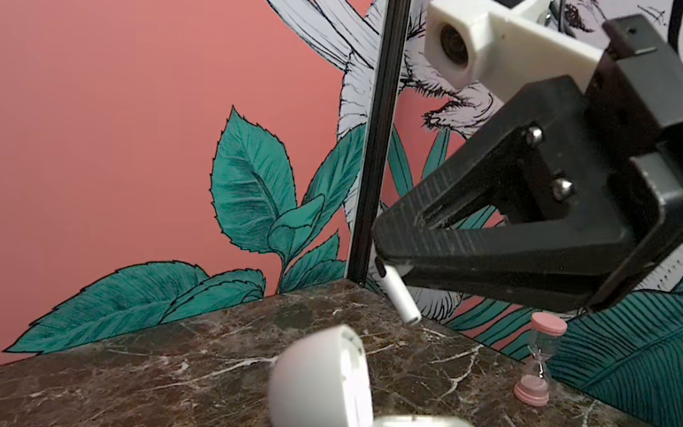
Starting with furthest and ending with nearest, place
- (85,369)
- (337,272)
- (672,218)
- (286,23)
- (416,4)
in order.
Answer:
(337,272), (416,4), (286,23), (85,369), (672,218)

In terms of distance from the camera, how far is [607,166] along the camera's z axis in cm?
14.4

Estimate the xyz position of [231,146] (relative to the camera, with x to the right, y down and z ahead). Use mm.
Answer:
(-150, -88, 727)

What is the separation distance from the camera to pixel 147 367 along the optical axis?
22.19 inches

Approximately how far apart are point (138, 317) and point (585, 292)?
0.635 meters

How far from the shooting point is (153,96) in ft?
2.081

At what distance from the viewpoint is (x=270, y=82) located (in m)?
0.746

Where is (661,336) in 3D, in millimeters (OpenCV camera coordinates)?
(449, 161, 604)

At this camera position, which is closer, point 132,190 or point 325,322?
point 132,190

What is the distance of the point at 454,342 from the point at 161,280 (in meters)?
0.420

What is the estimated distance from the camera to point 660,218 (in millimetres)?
124

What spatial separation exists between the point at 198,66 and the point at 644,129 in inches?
24.28

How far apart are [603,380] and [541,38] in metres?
0.642

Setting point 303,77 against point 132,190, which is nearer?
point 132,190

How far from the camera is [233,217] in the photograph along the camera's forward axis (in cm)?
75.6

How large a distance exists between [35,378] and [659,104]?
1.922 feet

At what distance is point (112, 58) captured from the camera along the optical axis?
59.6 centimetres

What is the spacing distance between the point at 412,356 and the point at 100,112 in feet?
1.538

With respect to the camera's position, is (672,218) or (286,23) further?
(286,23)

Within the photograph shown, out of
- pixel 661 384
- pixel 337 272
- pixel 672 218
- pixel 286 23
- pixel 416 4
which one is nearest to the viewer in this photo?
pixel 672 218

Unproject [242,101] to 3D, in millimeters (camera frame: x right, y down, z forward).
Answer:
(-134, -149, 722)

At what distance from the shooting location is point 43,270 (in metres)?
0.592

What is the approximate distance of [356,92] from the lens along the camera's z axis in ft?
2.875
